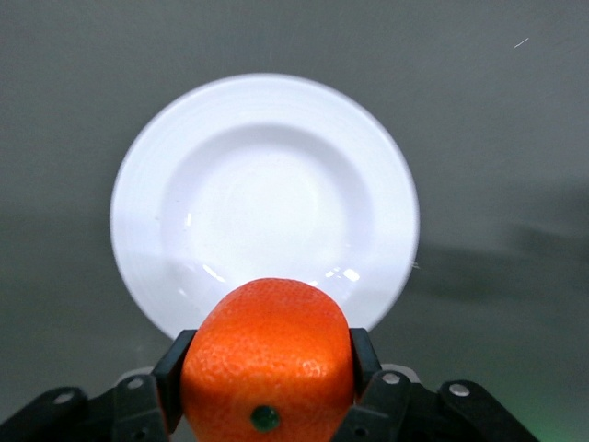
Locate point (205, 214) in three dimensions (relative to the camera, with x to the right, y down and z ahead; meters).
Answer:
(-0.075, -0.009, 0.291)

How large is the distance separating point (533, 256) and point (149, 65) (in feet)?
1.183

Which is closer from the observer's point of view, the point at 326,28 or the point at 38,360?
the point at 326,28

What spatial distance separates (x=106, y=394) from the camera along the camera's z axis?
11.6cm

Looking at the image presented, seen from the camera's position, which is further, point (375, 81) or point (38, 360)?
point (38, 360)

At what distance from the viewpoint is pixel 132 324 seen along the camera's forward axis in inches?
12.42

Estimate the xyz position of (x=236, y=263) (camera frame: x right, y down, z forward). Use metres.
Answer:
(-0.051, 0.033, 0.302)

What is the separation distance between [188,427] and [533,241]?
0.320 metres

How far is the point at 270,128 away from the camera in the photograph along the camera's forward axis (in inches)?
10.50

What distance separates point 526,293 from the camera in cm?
33.0

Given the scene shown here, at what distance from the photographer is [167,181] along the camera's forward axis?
0.278m

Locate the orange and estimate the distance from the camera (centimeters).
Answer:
(268, 359), 11.5 centimeters

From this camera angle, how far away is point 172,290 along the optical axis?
296mm

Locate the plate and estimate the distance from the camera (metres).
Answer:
(265, 206), 0.290 metres

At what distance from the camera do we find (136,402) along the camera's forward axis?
10.3cm

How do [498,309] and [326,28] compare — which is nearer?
[326,28]

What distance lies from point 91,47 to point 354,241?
0.245 m

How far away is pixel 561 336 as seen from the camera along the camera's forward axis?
344 millimetres

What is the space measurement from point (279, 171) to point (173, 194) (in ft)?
0.282
